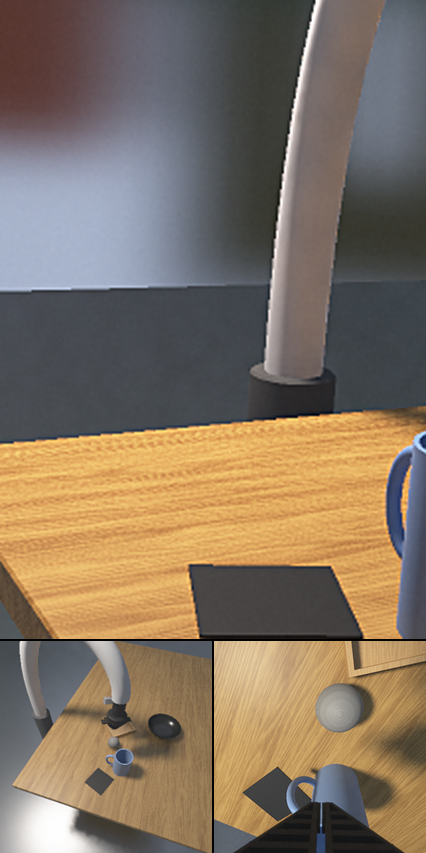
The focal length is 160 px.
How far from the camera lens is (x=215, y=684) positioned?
0.219 meters

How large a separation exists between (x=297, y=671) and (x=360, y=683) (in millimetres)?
80

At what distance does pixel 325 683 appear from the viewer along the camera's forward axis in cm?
21.1

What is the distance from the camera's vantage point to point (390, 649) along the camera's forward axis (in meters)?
0.188

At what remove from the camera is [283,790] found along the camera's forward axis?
0.289m

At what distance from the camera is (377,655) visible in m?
0.191

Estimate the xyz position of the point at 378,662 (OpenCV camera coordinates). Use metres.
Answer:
(0.069, -0.100, 0.195)

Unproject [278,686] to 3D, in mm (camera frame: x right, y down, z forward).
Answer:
(-55, -79, 216)

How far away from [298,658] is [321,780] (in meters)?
0.163

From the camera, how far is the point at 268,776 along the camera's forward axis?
277 mm

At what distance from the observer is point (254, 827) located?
339 millimetres

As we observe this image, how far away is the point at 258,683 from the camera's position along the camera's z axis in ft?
0.705

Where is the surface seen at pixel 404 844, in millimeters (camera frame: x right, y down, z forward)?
(172, 198, 334)

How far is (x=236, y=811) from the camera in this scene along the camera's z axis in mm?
321
